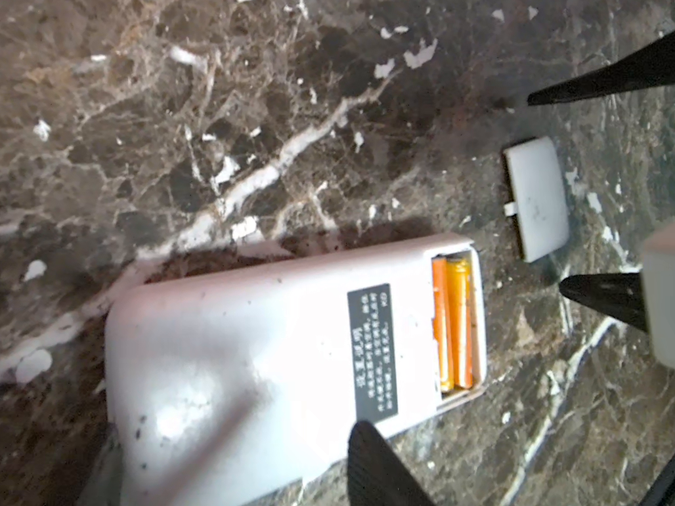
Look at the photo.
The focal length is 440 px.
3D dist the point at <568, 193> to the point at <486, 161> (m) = 0.068
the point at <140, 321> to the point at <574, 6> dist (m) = 0.267
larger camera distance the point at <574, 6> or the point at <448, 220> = point at <574, 6>
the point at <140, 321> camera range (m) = 0.096
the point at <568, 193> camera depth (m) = 0.254
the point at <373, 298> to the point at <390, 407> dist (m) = 0.031
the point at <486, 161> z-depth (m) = 0.209
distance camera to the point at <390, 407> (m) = 0.146
